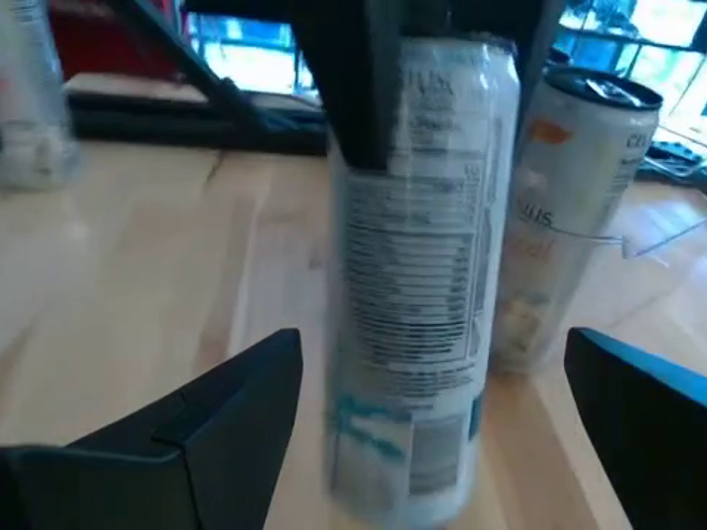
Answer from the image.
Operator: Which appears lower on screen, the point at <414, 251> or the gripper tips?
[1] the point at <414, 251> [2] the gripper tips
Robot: [2]
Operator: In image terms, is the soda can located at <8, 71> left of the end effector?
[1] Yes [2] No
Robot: [1]
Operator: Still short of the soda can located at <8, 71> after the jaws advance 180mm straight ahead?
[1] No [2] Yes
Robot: [2]
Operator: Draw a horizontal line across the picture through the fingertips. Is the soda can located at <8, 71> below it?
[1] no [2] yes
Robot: [1]
